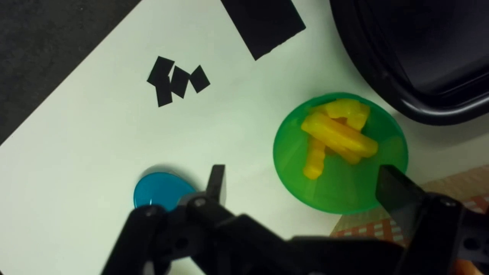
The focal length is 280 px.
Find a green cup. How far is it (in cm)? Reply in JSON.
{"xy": [340, 193], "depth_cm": 20.4}
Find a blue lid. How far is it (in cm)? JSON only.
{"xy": [160, 189], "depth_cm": 32.1}
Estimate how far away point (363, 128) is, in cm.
20.9
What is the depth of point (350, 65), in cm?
22.4
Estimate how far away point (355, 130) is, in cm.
20.3
